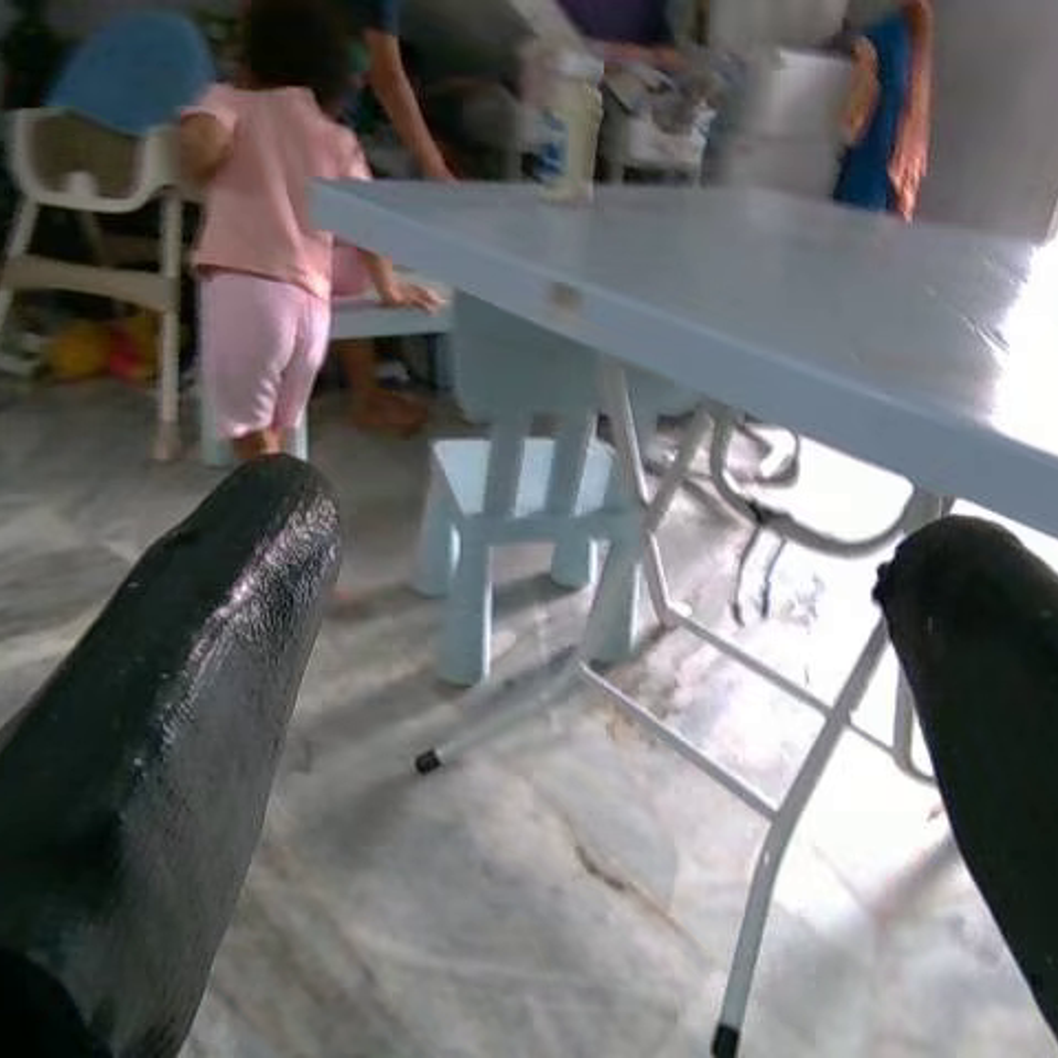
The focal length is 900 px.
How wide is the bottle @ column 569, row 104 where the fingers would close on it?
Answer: About 59 millimeters
